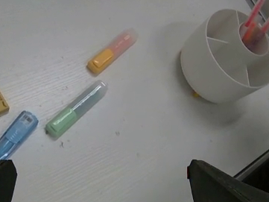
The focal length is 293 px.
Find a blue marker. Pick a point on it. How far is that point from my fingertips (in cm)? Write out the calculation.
Where the fingertips would meet: at (101, 165), depth ≈ 14.9 cm
Blue marker: at (12, 136), depth ≈ 38.1 cm
Ahead = object depth - fingertip depth = 38.1 - 14.9 = 23.2 cm
Right of the fingertips ≈ -12.6 cm
Down from the fingertips ≈ -1.3 cm
Distance = sqrt(ahead^2 + right^2 + down^2) = sqrt(23.2^2 + (-12.6)^2 + (-1.3)^2) = 26.4 cm
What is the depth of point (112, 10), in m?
0.520
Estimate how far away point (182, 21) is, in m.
0.576
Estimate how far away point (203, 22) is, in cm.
46.7
